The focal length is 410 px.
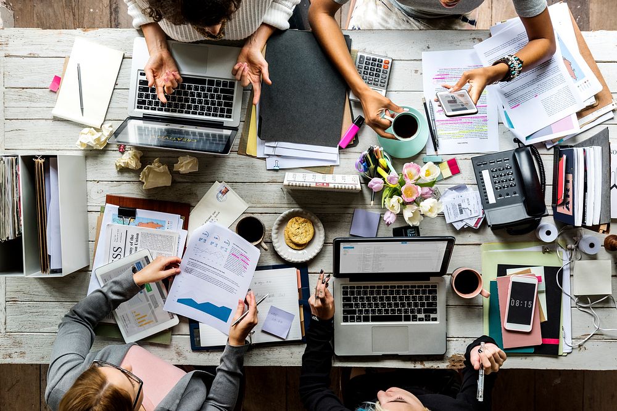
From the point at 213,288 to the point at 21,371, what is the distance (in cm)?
138

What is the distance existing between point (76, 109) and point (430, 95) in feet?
4.05

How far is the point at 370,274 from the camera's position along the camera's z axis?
4.45 ft

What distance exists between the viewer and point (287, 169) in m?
1.43

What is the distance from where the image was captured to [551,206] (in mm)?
1415

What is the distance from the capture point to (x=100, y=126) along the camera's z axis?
1.43m

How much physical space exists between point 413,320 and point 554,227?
1.90 feet

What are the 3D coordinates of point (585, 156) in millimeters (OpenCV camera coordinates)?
(914, -163, 1352)

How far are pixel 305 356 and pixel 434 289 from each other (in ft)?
1.62

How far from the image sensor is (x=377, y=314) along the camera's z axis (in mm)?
1403

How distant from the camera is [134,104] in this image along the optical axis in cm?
141

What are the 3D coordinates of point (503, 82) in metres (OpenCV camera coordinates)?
(0.68, -0.43, 1.43)

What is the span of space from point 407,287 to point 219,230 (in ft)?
2.20

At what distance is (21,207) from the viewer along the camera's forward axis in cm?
122

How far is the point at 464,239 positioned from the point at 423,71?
60 centimetres

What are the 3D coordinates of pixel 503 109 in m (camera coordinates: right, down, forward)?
(0.68, -0.33, 1.43)

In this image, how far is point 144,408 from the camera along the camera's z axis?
4.21 ft

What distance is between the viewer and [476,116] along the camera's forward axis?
1.43m
